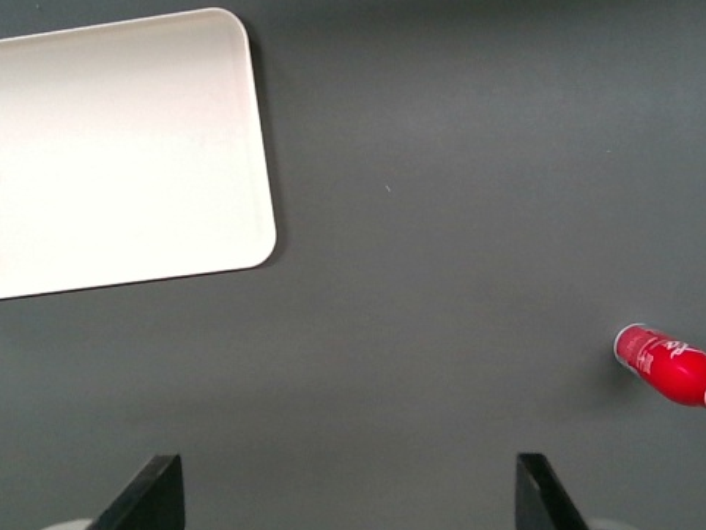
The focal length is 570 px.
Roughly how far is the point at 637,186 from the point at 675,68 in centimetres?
12.4

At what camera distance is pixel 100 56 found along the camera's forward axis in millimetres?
593

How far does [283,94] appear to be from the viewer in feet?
1.92

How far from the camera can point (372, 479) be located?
0.61 metres

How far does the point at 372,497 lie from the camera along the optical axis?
2.012 ft

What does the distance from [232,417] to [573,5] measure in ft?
1.83

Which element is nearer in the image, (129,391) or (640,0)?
(640,0)

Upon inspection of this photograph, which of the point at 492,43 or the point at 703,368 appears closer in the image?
the point at 703,368

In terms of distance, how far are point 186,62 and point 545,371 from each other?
1.622ft

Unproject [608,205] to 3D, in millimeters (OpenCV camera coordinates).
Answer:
(265, -61, 572)

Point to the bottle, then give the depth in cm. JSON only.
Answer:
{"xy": [683, 378], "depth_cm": 45.3}

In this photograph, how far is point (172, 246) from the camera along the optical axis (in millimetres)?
605

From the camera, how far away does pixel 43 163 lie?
0.61 m

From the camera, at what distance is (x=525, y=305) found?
23.06 inches

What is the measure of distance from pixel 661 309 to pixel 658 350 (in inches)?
3.79

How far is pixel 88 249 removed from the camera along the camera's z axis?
0.61 metres

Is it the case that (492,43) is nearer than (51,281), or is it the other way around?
(492,43)

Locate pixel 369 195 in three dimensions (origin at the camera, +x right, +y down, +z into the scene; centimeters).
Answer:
(1.8, -7.2, 58.7)
